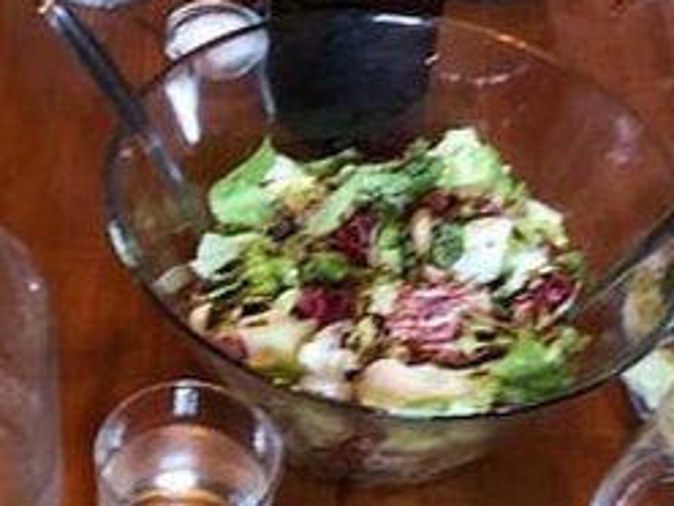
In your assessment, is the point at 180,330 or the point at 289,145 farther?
the point at 289,145

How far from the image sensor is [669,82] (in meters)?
1.17

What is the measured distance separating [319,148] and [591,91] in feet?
0.48

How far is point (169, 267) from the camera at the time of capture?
97 cm

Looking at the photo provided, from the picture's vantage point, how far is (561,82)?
41.4 inches

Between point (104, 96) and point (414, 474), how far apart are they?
290 mm

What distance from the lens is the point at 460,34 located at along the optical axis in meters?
1.05

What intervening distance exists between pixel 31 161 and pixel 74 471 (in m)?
0.22

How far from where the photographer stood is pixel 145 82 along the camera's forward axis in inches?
41.9

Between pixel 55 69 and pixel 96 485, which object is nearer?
pixel 96 485

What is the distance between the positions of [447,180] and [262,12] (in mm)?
211

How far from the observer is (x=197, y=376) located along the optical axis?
0.98m

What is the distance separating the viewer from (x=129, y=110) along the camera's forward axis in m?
0.97

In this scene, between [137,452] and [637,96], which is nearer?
[137,452]

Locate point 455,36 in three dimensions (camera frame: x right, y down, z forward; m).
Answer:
(0.06, -0.11, 1.05)

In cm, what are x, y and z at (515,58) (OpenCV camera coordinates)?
(9, -10, 106)

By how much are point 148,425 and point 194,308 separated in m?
0.07

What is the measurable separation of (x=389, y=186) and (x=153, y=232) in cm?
12

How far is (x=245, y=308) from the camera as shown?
0.93 meters

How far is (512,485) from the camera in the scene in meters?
0.95

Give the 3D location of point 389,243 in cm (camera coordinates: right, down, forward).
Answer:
(3, 0, 96)
